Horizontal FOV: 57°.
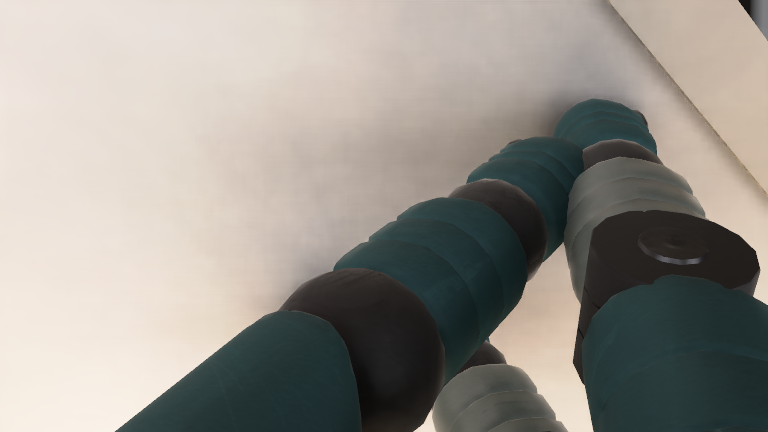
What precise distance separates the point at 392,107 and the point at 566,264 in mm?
49

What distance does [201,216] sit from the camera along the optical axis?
13.1 centimetres

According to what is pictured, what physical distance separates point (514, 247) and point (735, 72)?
0.063 m

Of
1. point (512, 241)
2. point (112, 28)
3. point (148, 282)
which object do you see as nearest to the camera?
point (512, 241)

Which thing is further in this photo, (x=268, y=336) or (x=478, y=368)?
(x=478, y=368)

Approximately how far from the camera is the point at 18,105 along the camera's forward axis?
11.9 centimetres

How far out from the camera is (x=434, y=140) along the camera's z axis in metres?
0.126

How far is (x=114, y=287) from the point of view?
5.41 inches

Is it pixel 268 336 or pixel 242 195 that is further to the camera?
pixel 242 195

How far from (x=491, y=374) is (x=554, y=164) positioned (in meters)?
0.037

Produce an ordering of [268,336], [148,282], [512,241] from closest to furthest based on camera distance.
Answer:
[268,336] < [512,241] < [148,282]

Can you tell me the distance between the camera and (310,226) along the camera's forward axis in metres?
0.133

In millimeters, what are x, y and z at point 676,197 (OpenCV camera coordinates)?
(37, -2, 89)

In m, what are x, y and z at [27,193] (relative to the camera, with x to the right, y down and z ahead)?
(-0.065, -0.004, 0.127)

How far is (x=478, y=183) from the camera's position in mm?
94

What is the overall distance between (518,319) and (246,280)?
56 mm

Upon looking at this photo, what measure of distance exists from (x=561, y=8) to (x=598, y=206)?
42 mm

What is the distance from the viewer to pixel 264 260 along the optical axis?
0.447 ft

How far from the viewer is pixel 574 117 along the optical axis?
4.71 inches

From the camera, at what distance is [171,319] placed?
0.142 meters

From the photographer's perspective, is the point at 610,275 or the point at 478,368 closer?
the point at 610,275

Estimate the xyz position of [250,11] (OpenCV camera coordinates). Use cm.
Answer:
(-2.2, -3.3, 11.4)

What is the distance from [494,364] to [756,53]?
69 mm
